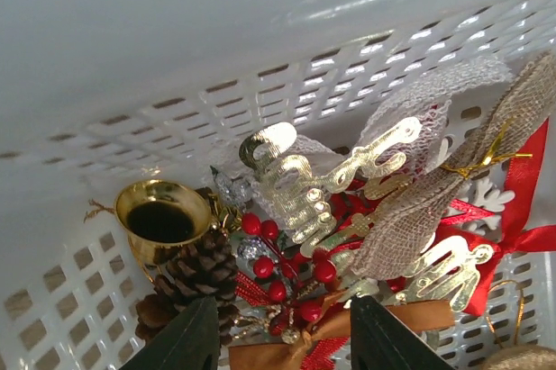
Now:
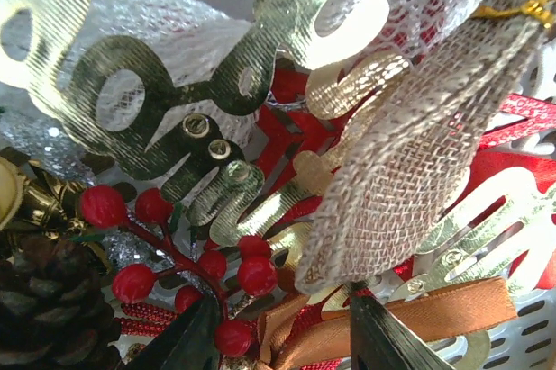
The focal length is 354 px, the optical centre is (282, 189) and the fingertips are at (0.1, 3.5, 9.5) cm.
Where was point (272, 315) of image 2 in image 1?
[325, 299]
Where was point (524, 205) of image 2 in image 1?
[461, 257]
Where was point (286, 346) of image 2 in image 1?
[318, 324]
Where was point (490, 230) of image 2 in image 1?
[443, 268]
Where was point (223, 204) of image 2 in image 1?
[313, 234]
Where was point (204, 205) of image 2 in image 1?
[304, 233]
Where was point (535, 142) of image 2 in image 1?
[474, 227]
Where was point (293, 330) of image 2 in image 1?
[325, 315]
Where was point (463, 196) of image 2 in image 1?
[430, 248]
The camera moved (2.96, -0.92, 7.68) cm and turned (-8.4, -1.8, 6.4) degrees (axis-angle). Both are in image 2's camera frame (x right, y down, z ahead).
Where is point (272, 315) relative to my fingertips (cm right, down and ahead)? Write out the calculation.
Match in image 1: (325, 299)
Lens distortion: small
Without the rotation = (325, 299) rotated by (8.4, 1.8, -6.4) degrees = (344, 239)
Parallax in y = 239 − 315 = -76 px
Pixels from centre = 239 − 189 = 50 px
Depth = (focal length × move down − pixels from centre × move ahead) / parallax = (354 × (-0.92) − 50 × 7.68) / (-76) = (-325.68 − 384) / (-76) = -709.68 / (-76) = 9.3 cm
Right of the camera = (x − centre x) × depth / focal length = (272 − 282) × 9.3 / 354 = -0.3 cm
Down from the camera = (y − centre y) × depth / focal length = (315 − 189) × 9.3 / 354 = 3.3 cm
Offset = (right, down, depth) − fingertips = (-0.3, 3.3, 9.3) − (0.1, 3.5, 9.5) = (-0.4, -0.2, -0.2) cm
Between the fingers? yes
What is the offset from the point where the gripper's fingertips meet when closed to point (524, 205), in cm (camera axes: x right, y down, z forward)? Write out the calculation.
Match in image 1: (461, 257)
Lens distortion: small
Without the rotation = (461, 257) rotated by (8.4, 1.8, -6.4) degrees = (476, 184)
Parallax in x = 476 − 524 = -48 px
Pixels from centre = 476 − 282 = 194 px
Depth = (focal length × move right − pixels from centre × move ahead) / parallax = (354 × 2.96 − 194 × 7.68) / (-48) = (1047.84 − 1489.92) / (-48) = -442.08 / (-48) = 9.2 cm
Right of the camera = (x − centre x) × depth / focal length = (524 − 282) × 9.2 / 354 = 6.3 cm
Down from the camera = (y − centre y) × depth / focal length = (205 − 189) × 9.2 / 354 = 0.4 cm
Offset = (right, down, depth) − fingertips = (6.3, 0.4, 9.2) − (0.1, 3.5, 9.5) = (6.2, -3.1, -0.3) cm
Between the fingers? no
